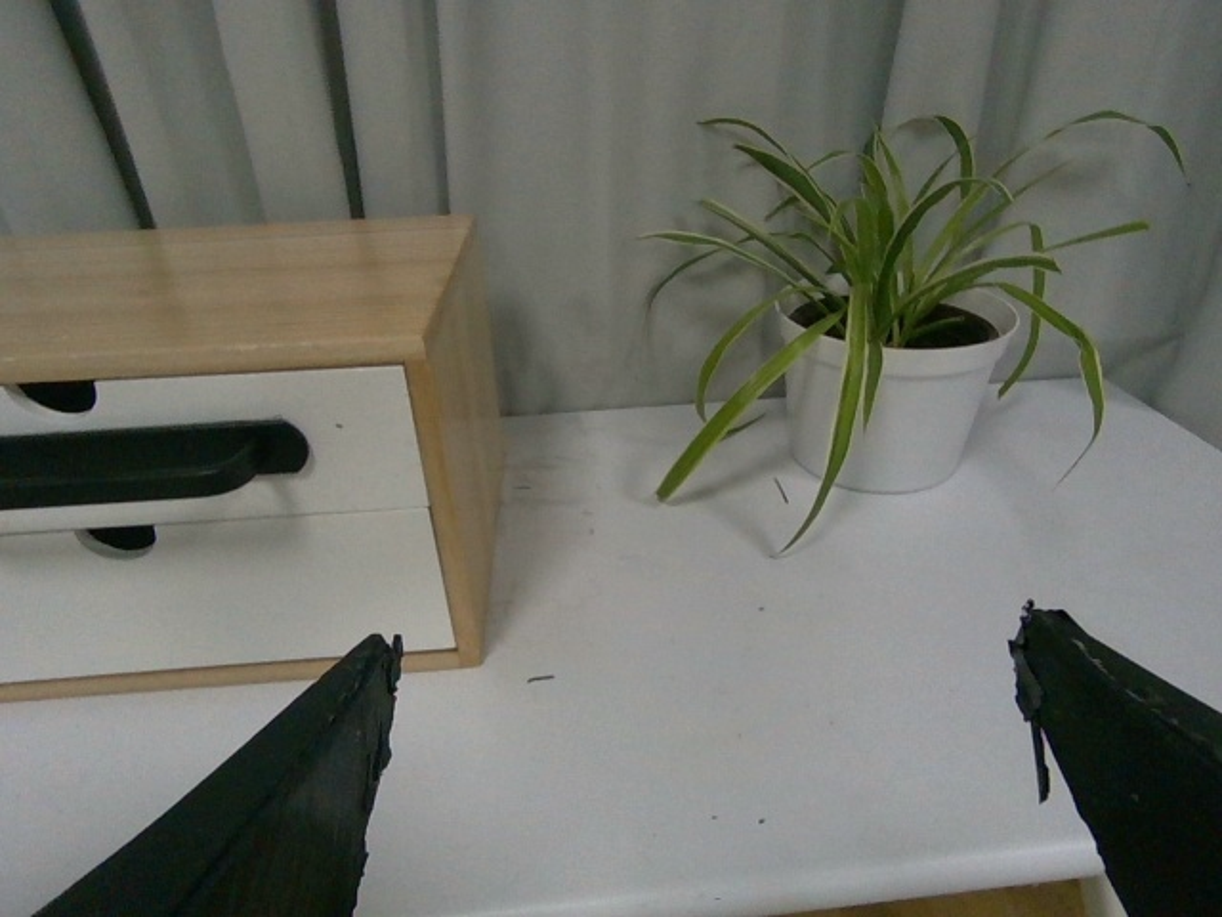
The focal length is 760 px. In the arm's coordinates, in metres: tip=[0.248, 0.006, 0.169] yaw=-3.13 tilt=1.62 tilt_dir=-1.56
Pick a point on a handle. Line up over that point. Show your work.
Handle: at (144, 463)
Spot straight below the gripper: below the picture
Gap right in the picture ≈ -0.226 m
Gap up in the picture ≈ 0.232 m
Picture right, in the arm's axes = (cos(yaw), sin(yaw)) = (cos(-3.13), sin(-3.13)) = (-1.000, -0.012)
Picture up, in the arm's axes = (-sin(yaw), cos(yaw)) = (0.012, -1.000)
Move = gap right × picture right + gap up × picture up = -0.226 × (-1.000, -0.012) + 0.232 × (0.012, -1.000) = (0.229, -0.229) m
Goal = tip + move = (0.248, 0.006) + (0.229, -0.229) = (0.477, -0.223) m
Distance to move = √(0.229² + (-0.229)²) = 0.324 m
Already lined up (within 0.02 m)? 0.324 ≥ 0.02, so no
